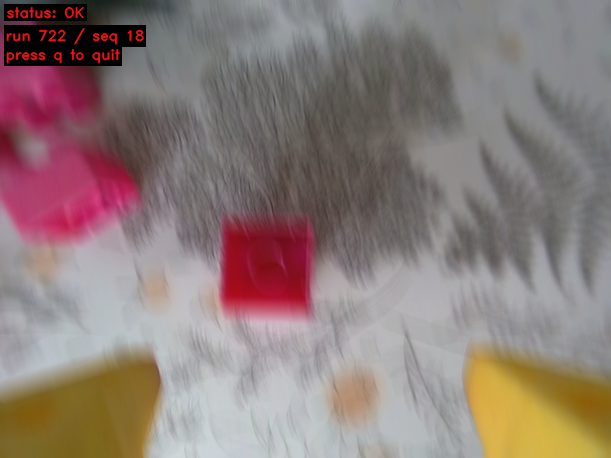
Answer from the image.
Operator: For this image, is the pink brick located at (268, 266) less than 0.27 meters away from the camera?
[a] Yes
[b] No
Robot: [a] Yes
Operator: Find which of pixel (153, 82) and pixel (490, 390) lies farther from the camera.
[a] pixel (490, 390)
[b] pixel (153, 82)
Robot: [b] pixel (153, 82)
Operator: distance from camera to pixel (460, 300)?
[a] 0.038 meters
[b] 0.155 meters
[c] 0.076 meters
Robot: [b] 0.155 meters
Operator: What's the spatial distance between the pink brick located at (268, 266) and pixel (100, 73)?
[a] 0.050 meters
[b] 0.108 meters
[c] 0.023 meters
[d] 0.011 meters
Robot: [b] 0.108 meters
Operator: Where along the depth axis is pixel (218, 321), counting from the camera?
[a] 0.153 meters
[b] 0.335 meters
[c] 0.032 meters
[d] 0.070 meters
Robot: [a] 0.153 meters
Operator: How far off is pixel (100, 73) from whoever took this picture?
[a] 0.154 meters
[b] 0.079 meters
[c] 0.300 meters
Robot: [a] 0.154 meters
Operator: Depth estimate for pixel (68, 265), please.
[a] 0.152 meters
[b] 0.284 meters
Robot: [a] 0.152 meters
